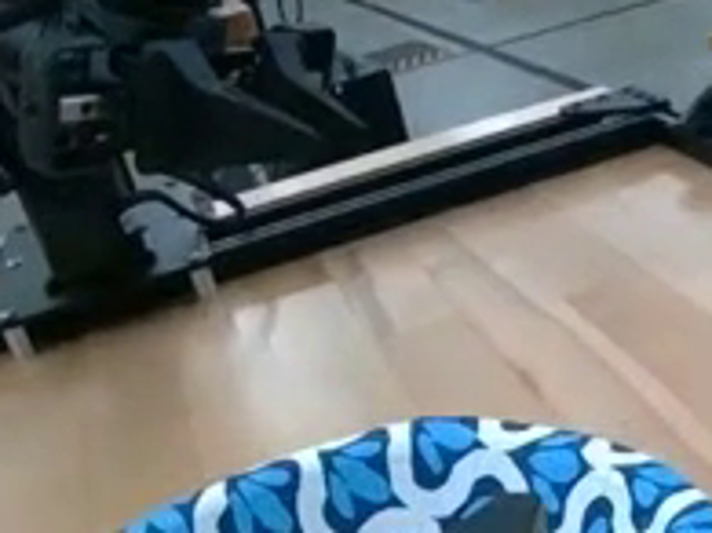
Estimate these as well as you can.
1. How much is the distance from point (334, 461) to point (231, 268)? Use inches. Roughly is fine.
About 18 inches apart.
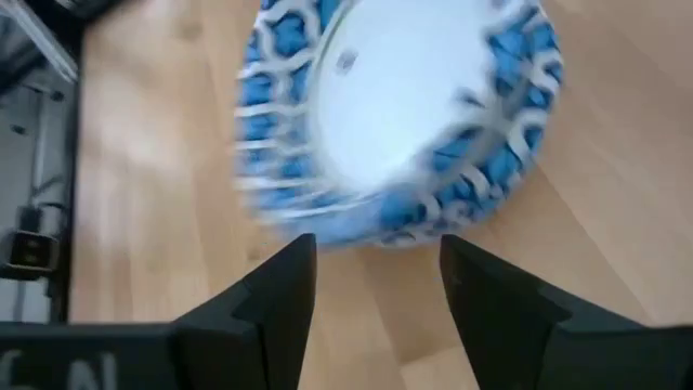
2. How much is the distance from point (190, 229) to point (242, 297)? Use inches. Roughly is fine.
About 12 inches apart.
